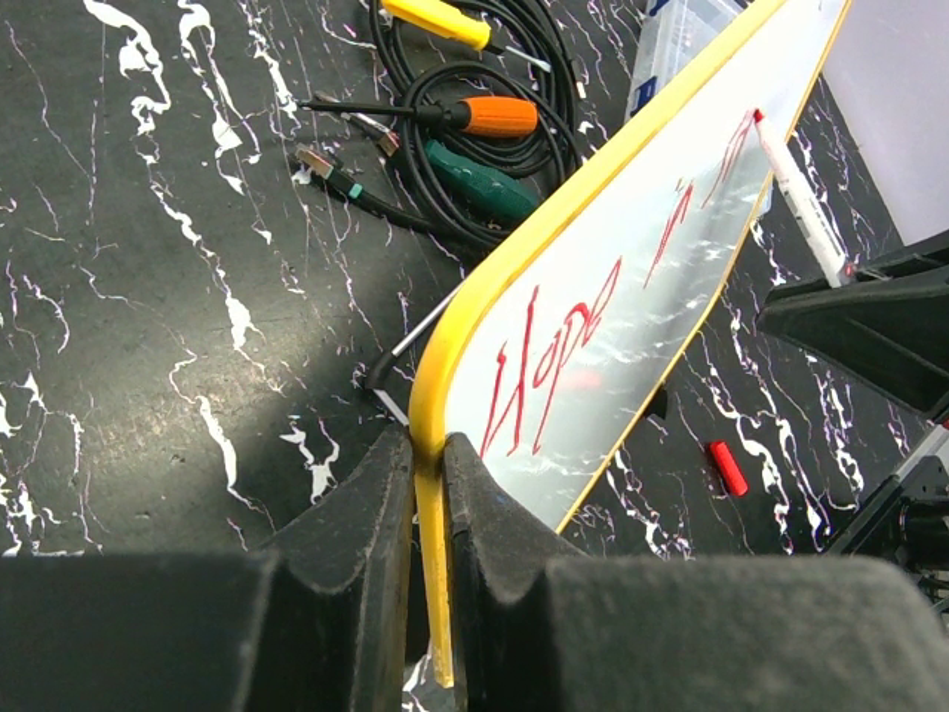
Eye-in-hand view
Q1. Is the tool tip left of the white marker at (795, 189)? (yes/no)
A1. yes

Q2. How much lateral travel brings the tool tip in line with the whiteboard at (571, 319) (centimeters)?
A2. right: 4.0 centimeters

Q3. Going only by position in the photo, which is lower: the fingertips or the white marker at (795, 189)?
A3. the fingertips

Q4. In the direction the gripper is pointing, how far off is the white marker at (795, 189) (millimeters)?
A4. about 145 millimeters

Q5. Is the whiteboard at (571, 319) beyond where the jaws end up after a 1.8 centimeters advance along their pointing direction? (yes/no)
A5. yes

